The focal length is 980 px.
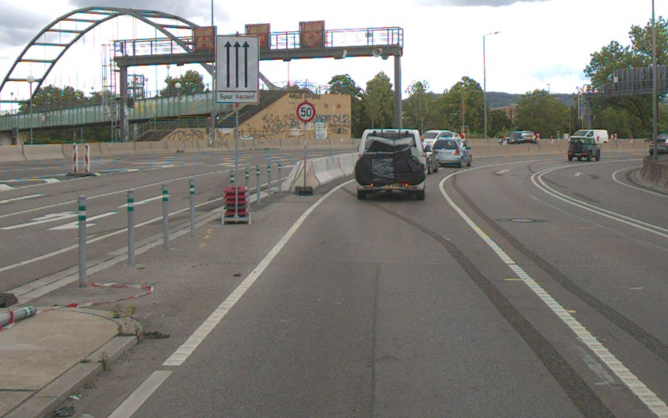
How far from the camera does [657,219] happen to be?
2168 centimetres

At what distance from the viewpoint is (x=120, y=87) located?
2428 inches

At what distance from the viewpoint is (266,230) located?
18542mm

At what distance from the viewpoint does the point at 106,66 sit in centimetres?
6234

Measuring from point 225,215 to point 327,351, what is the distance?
1463 cm

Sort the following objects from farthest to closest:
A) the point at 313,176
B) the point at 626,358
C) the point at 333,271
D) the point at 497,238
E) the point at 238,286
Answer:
the point at 313,176, the point at 497,238, the point at 333,271, the point at 238,286, the point at 626,358

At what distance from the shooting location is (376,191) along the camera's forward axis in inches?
1012

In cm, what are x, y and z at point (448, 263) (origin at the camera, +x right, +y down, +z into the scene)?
(155, 70, 1328)

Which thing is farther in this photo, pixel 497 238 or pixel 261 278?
pixel 497 238

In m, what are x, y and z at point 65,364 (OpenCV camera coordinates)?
(-1.82, 1.00, 6.92)

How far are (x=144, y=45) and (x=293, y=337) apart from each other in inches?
2223

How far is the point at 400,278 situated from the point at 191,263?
310 centimetres

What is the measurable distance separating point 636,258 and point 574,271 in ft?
6.81

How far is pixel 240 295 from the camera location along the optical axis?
10.4m

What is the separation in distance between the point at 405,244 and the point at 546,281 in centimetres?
448

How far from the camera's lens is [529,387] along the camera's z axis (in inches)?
256

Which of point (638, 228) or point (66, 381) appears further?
point (638, 228)

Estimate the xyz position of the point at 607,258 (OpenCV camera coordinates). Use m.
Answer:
(3.98, 0.69, 14.10)

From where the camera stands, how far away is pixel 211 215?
72.2 feet

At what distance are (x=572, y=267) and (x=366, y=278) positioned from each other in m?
3.01

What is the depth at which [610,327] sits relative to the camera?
8.56m

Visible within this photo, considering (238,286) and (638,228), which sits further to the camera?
(638,228)

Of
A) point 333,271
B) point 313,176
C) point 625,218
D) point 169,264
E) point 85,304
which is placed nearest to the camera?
point 85,304
